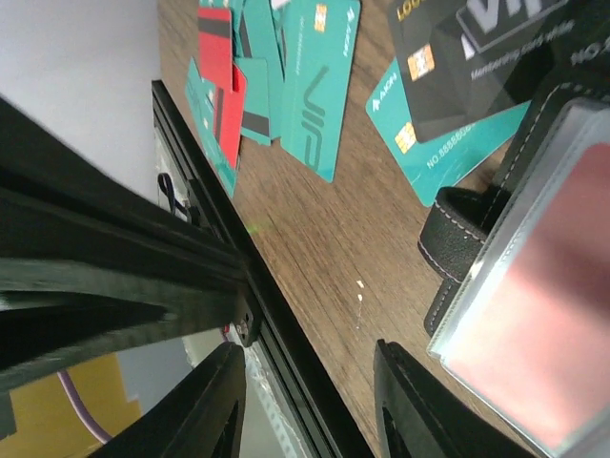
Is 'go right' good advice for getting the gripper to the red VIP card near column 214, row 28, judging by the camera view? no
Looking through the wrist camera, on which side of the gripper would you not find the teal chip card near column 197, row 93: right or left? right
Imagine arms parked at each side of the frame. Which arm, left or right, would need to stretch less to reach the teal chip card near column 197, row 93? left
